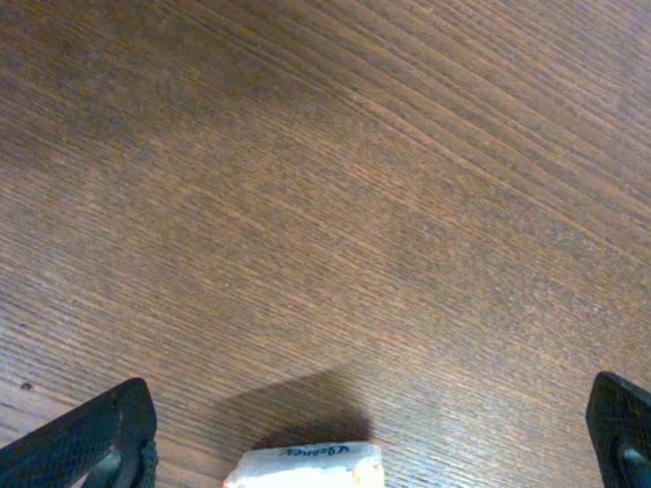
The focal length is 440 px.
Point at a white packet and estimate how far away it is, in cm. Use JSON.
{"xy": [341, 465], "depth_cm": 14.9}
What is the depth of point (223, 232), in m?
0.163
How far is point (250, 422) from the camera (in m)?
0.167
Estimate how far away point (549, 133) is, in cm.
17.9
